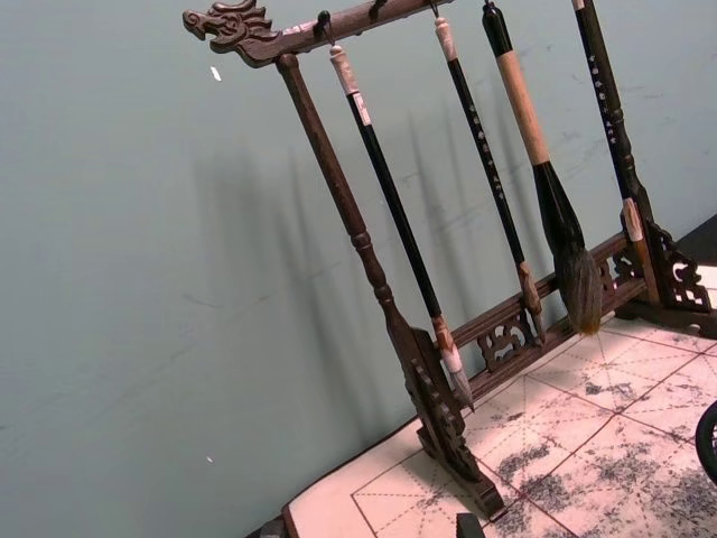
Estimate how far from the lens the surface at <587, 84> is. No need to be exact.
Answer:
471 mm
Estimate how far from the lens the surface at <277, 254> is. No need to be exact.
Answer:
366 mm
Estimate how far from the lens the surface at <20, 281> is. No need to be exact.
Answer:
304 mm
